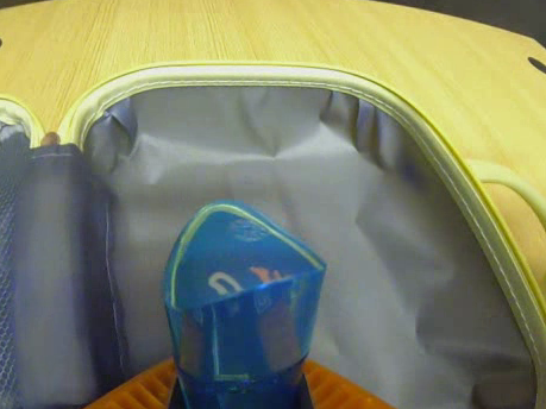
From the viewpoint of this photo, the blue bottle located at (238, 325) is 9.0 cm away.
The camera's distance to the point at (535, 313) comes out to 16.0 cm.
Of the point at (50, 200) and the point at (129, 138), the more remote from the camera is the point at (129, 138).
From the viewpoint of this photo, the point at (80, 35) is 37.3 cm away.
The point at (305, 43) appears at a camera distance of 42.2 cm.
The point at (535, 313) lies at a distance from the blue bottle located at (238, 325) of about 16.8 cm.
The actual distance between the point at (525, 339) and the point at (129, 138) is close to 28.6 cm.
